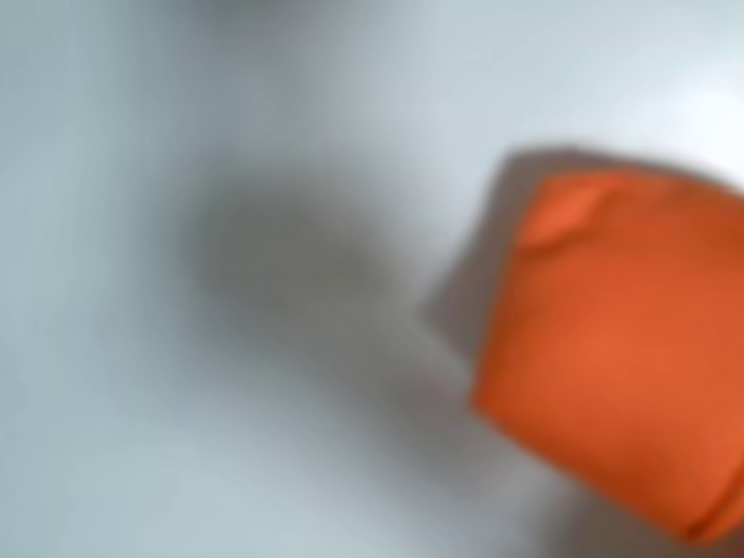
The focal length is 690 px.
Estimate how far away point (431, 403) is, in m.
0.209
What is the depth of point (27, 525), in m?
0.241
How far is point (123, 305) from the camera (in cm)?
20.5
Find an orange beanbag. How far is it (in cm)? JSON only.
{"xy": [679, 345], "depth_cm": 13.1}
